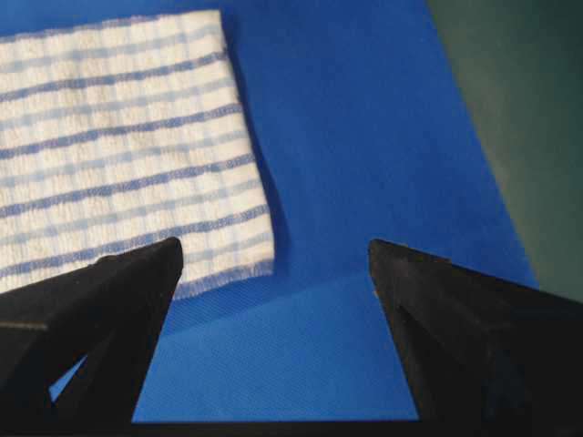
- the spot at pixel [440, 364] depth (inches): 5.0
- camera depth of the spot at pixel [213, 170] (inches): 11.5
- measured distance the spot at pixel [440, 364] to the spot at pixel [136, 360] (inches): 2.6
- camera range gap the spot at pixel [97, 234] over the spot at pixel [136, 360] (inches): 5.7
- Distance (the spot at pixel [97, 234], the spot at pixel [213, 170]) (inches): 2.5
- the spot at pixel [96, 221] depth (inches): 10.9
